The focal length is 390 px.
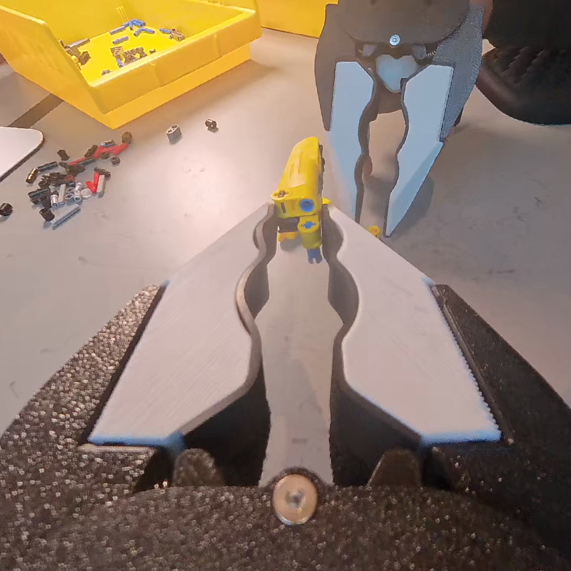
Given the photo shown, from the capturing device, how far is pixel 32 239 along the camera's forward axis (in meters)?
0.302

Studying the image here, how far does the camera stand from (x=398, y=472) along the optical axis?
0.060 metres

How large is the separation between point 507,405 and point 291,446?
134 millimetres

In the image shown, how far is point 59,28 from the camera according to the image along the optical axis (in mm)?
520

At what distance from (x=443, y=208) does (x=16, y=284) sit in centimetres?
29.4

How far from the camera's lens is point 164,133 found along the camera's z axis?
37.2 centimetres

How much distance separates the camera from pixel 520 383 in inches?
2.85

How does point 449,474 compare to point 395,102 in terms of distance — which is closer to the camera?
point 449,474

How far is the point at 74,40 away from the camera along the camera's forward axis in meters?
0.539

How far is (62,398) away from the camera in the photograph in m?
0.073

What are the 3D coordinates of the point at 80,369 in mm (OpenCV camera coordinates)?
(-38, 15, 78)

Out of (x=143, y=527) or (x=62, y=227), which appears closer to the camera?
(x=143, y=527)

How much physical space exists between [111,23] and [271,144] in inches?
16.40

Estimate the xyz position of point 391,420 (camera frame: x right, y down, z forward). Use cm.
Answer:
(1.8, 2.2, 6.8)

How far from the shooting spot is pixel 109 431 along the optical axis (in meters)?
0.068

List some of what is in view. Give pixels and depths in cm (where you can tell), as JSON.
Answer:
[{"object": "small yellow assembly", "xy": [299, 187], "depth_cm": 13.3}, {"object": "yellow bin", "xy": [41, 46]}]

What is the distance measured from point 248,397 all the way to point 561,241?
242mm
